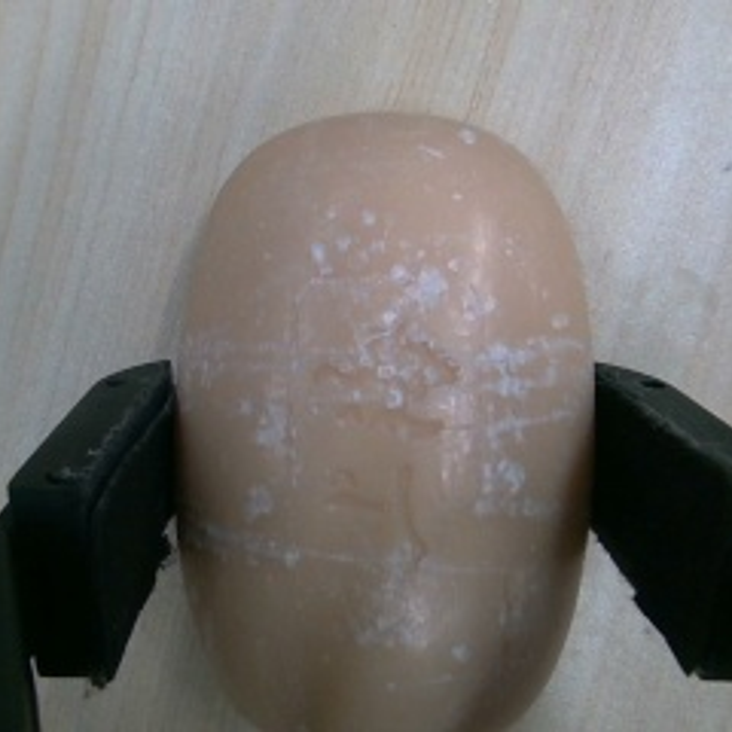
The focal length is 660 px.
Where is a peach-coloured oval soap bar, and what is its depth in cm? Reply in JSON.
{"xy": [385, 343], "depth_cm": 7.3}
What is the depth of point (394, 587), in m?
0.072
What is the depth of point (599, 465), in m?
0.088
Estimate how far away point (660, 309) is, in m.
0.107
